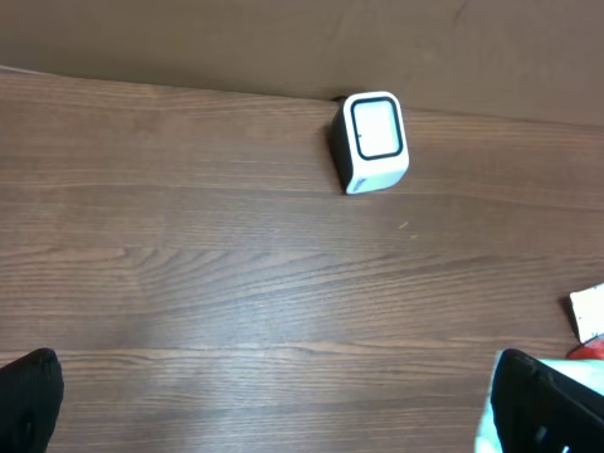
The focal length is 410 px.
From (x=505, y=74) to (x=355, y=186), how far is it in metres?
0.299

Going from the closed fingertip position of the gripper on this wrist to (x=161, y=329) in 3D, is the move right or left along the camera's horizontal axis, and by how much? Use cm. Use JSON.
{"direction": "left", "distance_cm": 16.2}

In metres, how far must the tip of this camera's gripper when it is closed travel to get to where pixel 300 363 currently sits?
0.441

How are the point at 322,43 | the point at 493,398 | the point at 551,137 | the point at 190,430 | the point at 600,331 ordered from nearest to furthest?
the point at 493,398, the point at 190,430, the point at 322,43, the point at 600,331, the point at 551,137

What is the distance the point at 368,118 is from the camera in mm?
569

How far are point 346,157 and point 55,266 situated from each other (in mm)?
404

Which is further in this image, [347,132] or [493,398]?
[347,132]

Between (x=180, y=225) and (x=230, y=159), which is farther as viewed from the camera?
(x=230, y=159)

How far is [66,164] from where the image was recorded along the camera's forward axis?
518 millimetres

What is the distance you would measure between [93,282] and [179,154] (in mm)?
208

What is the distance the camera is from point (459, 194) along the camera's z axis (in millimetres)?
675

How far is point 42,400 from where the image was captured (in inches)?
3.14

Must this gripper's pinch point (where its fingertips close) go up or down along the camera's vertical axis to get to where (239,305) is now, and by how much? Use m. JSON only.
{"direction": "down", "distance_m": 0.066}

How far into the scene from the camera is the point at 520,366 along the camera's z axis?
8.8 centimetres

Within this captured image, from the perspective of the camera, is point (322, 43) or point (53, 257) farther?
point (322, 43)

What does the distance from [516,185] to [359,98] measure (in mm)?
336

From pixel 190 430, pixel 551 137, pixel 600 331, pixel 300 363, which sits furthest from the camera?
pixel 551 137

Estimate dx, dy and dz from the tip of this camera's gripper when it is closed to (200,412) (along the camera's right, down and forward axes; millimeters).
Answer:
(-110, 181, 368)

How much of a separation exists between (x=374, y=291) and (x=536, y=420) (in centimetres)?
49.7

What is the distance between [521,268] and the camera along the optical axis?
0.656 meters

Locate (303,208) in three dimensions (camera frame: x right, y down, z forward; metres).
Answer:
(0.001, -0.026, 0.590)

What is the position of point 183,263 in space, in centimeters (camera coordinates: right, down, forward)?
(-15.3, 4.8, 51.5)

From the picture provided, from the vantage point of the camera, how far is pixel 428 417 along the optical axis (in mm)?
534

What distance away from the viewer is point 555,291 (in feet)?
2.161

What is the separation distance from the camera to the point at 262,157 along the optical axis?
600 mm

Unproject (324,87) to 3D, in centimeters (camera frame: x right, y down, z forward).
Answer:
(3.3, -21.8, 64.5)

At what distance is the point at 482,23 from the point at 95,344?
0.632 m
